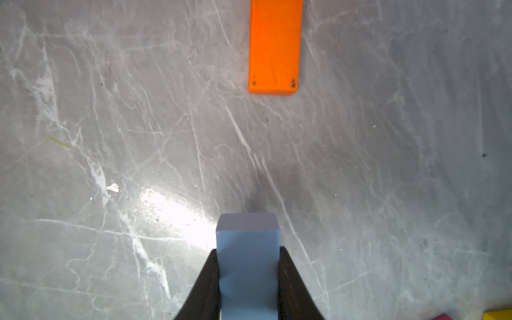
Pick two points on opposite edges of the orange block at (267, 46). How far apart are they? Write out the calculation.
Real size ~ 2.9 cm
Edge pixels: (249, 46), (300, 48)
Size in the image = sqrt((300 - 249)**2 + (48 - 46)**2) = 51 px
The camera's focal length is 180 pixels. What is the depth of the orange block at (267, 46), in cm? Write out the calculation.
Depth = focal length * real size / size in the image = 180 * 2.9 / 51 = 10.2 cm
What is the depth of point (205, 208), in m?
0.126
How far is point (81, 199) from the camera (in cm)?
12.1
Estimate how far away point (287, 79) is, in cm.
10.4
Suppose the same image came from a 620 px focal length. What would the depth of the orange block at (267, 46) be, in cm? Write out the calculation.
Depth = focal length * real size / size in the image = 620 * 2.9 / 51 = 35.3 cm
